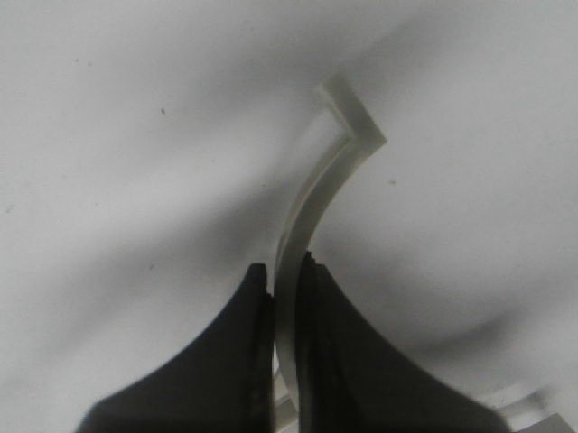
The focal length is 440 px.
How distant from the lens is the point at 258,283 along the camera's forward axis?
112mm

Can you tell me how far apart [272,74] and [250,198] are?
39 mm

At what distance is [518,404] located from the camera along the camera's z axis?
0.154 metres

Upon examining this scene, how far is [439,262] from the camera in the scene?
147 mm

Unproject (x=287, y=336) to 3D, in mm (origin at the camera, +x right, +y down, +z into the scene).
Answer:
(-1, 43, 134)

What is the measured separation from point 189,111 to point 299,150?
0.120 feet

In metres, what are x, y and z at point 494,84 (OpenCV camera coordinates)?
(0.063, -0.035, 0.138)

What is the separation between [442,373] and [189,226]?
3.92 inches

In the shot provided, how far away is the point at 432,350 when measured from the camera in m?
0.152

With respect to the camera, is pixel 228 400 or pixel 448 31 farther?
pixel 448 31

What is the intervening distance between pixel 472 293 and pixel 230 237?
8.3cm

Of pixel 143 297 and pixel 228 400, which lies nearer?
pixel 228 400

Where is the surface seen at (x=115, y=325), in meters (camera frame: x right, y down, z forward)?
(-0.058, 0.043, 0.149)

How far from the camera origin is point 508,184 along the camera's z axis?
14.3 cm

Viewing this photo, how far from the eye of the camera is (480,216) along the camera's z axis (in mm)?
145

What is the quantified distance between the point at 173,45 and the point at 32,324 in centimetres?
10.3

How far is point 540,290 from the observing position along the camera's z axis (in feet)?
0.489

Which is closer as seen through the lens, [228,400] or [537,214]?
[228,400]

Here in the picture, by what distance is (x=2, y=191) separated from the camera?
0.464 ft

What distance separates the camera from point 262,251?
14.5 cm
